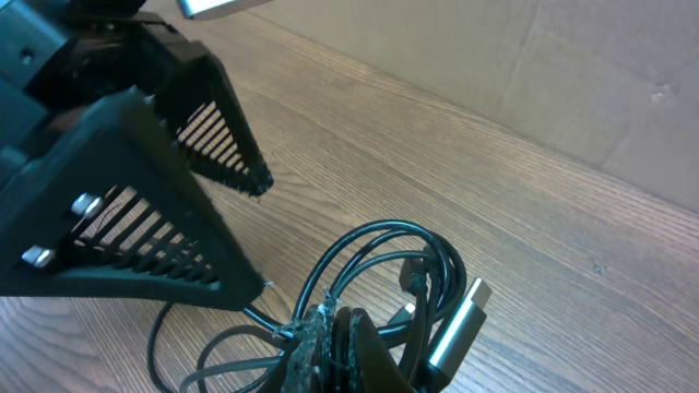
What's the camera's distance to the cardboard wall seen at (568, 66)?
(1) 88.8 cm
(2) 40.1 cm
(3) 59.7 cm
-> (2)
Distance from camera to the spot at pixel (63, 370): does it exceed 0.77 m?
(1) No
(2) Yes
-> (1)
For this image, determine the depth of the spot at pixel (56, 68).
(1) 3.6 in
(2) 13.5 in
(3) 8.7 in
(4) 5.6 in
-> (1)
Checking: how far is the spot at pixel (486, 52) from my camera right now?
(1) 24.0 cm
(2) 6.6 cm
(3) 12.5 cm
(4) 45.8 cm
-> (4)
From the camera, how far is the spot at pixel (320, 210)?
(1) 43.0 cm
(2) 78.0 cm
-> (1)
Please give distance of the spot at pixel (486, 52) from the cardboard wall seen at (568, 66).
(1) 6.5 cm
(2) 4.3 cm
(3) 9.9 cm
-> (3)
